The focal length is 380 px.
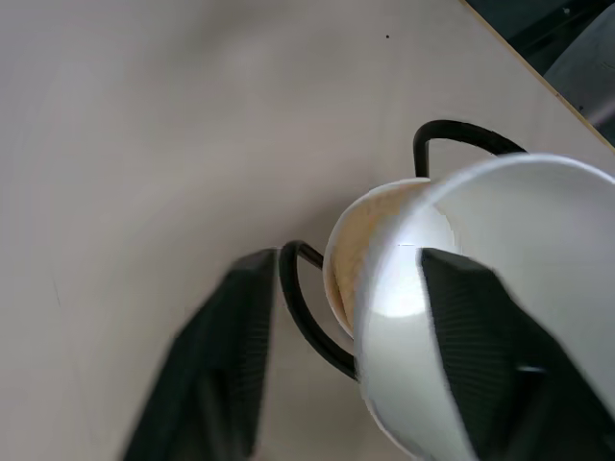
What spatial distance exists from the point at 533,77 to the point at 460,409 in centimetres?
24.6

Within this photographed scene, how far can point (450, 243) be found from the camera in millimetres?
148

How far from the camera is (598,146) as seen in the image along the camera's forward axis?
230 millimetres

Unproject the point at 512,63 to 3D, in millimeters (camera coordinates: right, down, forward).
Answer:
(138, -113, 251)

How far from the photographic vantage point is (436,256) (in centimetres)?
9.2

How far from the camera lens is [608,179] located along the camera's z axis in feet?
0.311

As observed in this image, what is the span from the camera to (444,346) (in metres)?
0.084

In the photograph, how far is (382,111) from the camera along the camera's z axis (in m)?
0.264

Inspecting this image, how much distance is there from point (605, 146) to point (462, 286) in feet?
0.737

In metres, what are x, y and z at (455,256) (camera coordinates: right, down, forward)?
(0.036, 0.006, 0.092)

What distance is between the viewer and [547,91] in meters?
0.243

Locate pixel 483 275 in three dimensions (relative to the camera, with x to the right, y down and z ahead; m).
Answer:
(0.036, 0.009, 0.077)

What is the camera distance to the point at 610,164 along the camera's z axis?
0.227m

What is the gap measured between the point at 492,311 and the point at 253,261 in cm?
5.1

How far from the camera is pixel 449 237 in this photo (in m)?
0.148
